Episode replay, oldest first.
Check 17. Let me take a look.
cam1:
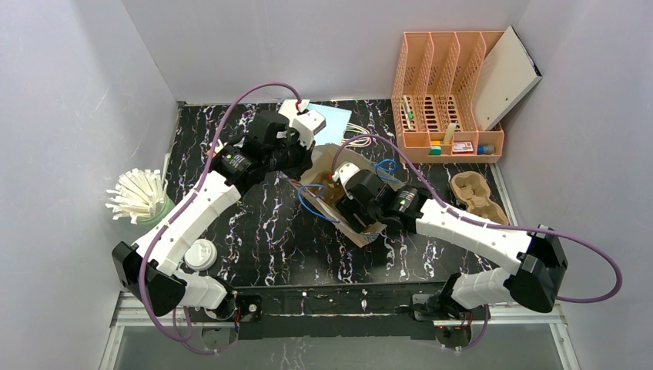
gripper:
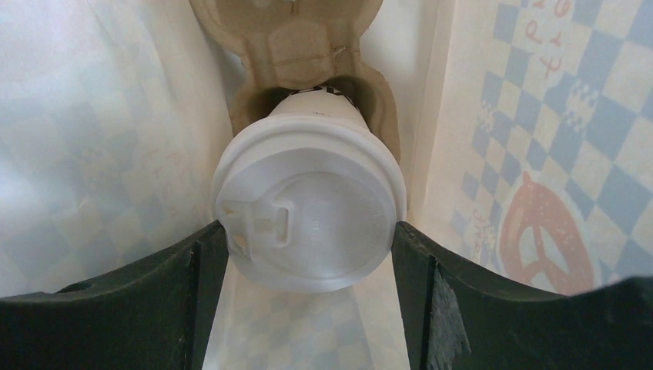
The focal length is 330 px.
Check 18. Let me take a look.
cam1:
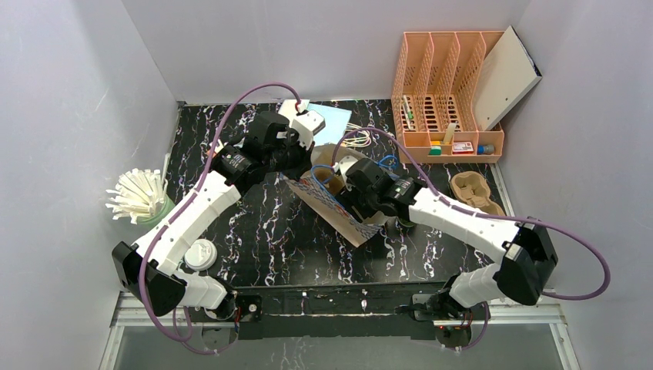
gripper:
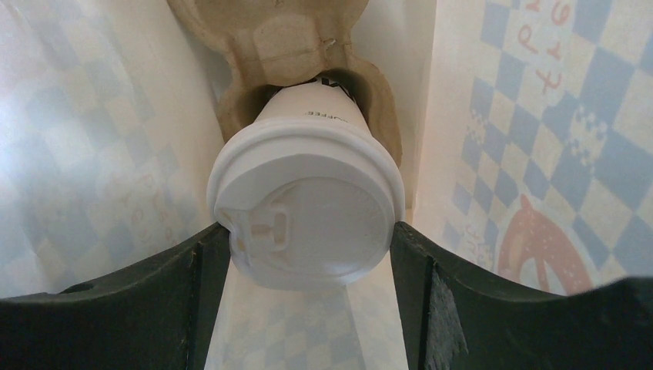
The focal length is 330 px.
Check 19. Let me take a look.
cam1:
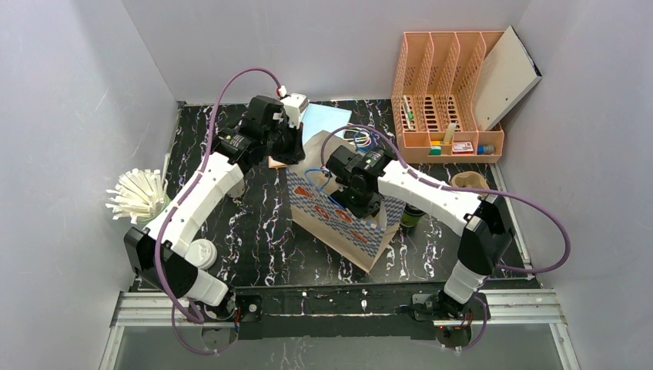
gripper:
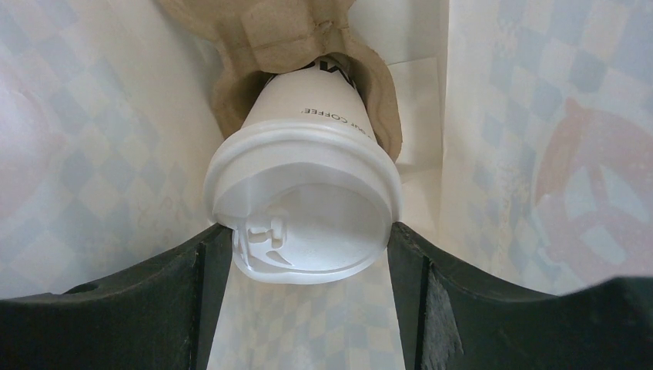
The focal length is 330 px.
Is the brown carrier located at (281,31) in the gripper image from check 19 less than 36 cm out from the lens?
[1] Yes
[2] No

[1] Yes

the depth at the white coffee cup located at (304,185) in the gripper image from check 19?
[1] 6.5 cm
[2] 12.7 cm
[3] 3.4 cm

[2] 12.7 cm

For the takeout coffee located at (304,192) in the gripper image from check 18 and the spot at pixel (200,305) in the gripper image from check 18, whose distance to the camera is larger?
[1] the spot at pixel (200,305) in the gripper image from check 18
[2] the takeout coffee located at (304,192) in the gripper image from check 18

[2] the takeout coffee located at (304,192) in the gripper image from check 18

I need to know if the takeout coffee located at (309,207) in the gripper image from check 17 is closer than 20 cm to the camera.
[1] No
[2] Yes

[2] Yes

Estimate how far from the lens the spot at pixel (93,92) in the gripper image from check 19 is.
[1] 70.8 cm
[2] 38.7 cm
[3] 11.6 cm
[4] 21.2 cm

[3] 11.6 cm

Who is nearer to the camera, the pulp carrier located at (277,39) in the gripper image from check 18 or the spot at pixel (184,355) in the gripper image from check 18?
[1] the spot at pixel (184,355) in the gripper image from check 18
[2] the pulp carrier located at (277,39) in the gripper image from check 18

[1] the spot at pixel (184,355) in the gripper image from check 18

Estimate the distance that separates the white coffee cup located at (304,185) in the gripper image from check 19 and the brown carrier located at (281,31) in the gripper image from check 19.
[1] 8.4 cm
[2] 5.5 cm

[1] 8.4 cm

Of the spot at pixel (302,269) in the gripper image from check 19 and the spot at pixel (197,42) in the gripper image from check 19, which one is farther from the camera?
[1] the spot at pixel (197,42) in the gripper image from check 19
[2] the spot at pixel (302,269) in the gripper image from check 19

[1] the spot at pixel (197,42) in the gripper image from check 19

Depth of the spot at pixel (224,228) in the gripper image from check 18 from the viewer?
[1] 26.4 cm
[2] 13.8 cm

[2] 13.8 cm

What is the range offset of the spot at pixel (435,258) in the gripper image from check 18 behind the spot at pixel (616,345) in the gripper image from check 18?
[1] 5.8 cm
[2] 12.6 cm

[1] 5.8 cm

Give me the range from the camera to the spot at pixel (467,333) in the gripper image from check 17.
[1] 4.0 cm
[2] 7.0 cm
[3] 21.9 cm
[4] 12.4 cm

[2] 7.0 cm

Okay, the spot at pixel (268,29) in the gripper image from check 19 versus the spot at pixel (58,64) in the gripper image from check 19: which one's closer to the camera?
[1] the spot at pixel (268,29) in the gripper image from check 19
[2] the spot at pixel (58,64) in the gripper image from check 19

[2] the spot at pixel (58,64) in the gripper image from check 19

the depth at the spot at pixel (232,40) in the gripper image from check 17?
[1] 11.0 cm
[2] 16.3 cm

[2] 16.3 cm

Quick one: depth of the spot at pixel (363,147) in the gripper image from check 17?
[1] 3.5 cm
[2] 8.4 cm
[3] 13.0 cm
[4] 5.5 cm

[3] 13.0 cm

